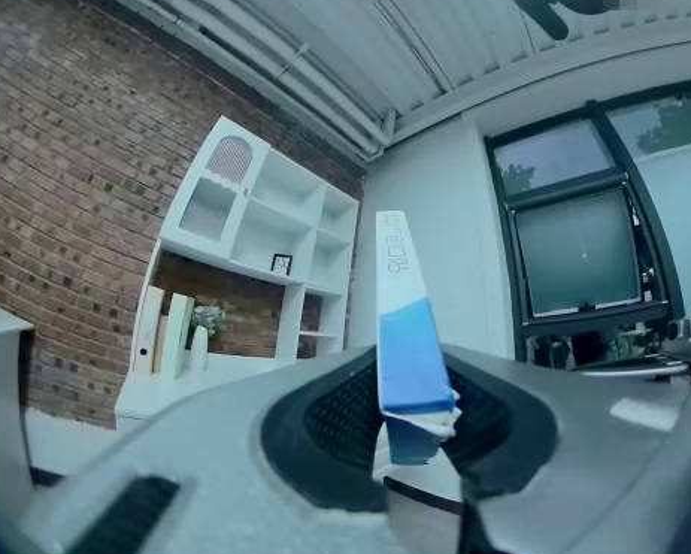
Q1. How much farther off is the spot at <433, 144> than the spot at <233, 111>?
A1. around 0.29 m

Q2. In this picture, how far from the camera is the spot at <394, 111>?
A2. around 1.65 m

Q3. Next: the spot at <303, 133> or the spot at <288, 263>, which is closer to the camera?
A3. the spot at <288, 263>

